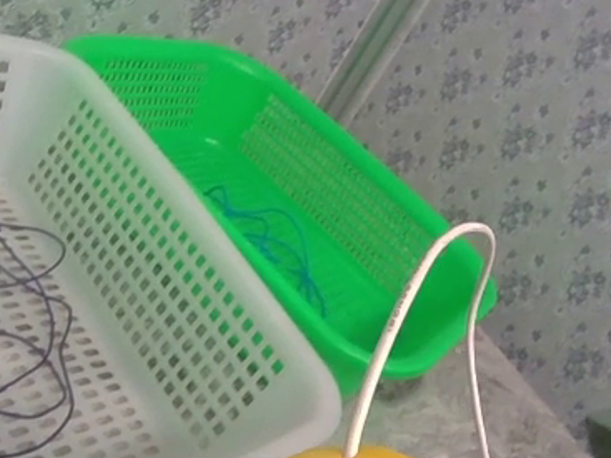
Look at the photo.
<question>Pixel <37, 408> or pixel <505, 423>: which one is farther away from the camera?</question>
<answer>pixel <505, 423></answer>
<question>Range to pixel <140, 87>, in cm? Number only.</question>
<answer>60.1</answer>
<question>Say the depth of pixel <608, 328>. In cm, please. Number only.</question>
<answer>69.0</answer>
